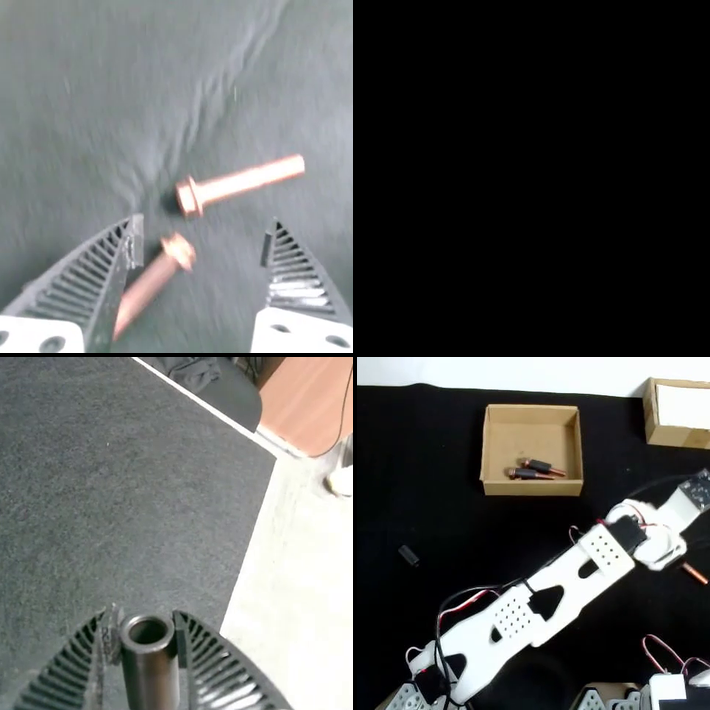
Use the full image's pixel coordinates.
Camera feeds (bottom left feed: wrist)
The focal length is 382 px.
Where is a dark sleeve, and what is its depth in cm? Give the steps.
Pixel: (150, 669)
Edge pixels: (123, 670), (178, 666)
Size in pixels = √((178 - 123)² + (670 - 666)²) = 55 px
Physical size ≈ 1.8 cm
Depth = focal length · physical size / size in pixels = 382 · 1.8 / 55 = 12.5 cm
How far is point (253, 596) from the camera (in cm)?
109.5
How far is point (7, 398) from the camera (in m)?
0.274
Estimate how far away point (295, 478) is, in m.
1.320
